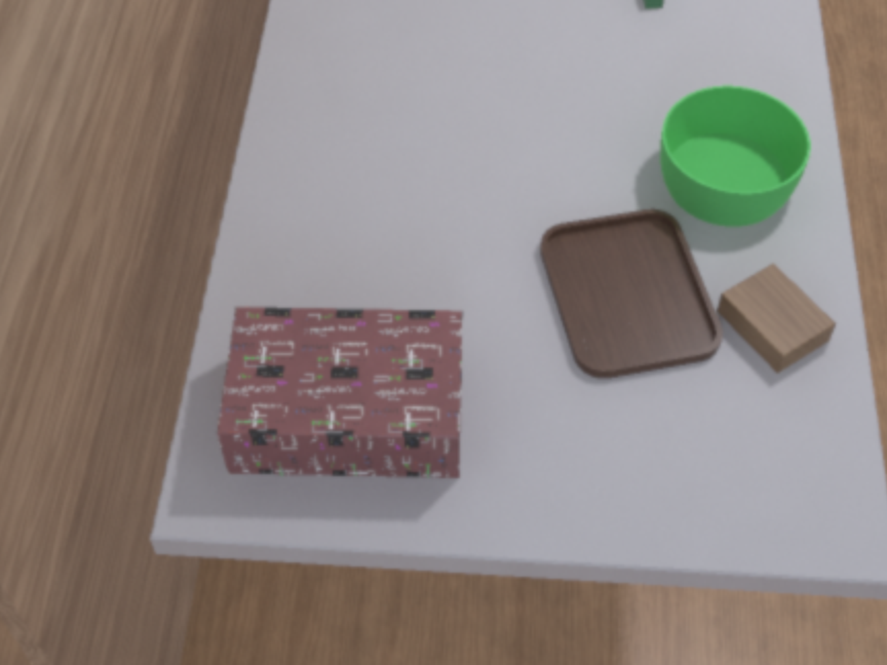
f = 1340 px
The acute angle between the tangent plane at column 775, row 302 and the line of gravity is 90°.
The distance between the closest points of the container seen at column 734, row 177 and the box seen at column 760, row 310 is 0.06 metres.
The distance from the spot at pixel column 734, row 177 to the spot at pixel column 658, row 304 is 0.17 metres.
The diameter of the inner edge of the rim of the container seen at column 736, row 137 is 0.13 metres.
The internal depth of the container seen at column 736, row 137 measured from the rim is 0.05 metres.
